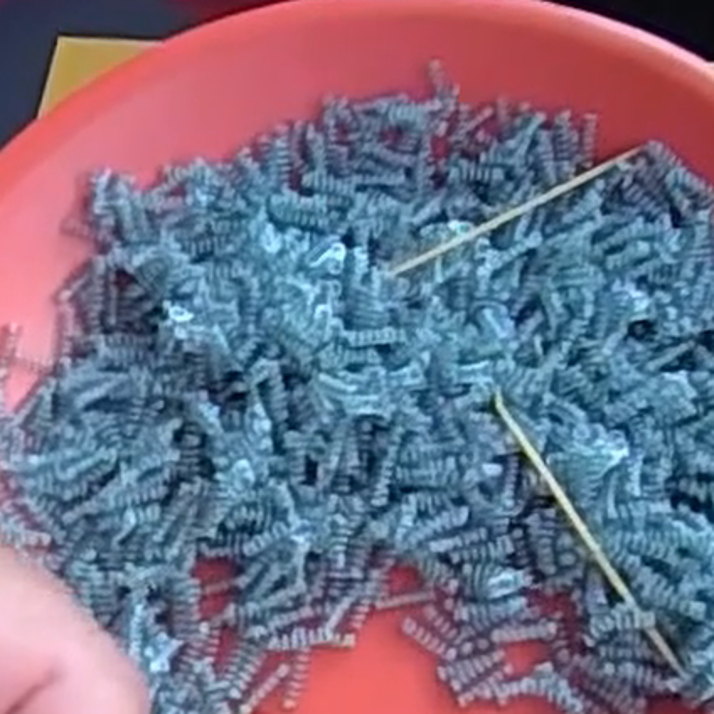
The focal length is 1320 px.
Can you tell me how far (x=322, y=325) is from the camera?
0.260m

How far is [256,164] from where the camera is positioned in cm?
27.9

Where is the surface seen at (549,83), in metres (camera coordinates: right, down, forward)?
(0.041, -0.057, 0.276)

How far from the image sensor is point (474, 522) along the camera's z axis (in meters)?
0.244

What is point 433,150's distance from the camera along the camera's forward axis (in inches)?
11.08

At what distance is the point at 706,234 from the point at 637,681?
0.090m

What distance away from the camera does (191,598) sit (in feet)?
0.799

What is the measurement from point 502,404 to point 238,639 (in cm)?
6.5

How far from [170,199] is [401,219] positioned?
48 millimetres

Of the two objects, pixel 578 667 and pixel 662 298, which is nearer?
pixel 578 667

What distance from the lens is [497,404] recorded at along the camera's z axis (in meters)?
0.247

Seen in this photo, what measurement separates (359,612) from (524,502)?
36mm

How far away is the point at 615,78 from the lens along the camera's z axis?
273 millimetres

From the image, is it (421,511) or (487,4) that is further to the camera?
(487,4)

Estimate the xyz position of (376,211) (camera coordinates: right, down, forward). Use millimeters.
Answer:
(4, -30, 277)

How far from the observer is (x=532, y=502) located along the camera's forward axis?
24.3 cm

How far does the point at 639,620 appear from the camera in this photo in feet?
0.753

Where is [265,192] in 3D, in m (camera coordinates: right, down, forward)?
(-0.019, -0.034, 0.277)

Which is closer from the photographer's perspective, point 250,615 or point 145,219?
point 250,615

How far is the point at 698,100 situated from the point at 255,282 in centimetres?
9.7

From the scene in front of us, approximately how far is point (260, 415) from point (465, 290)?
4.8 centimetres
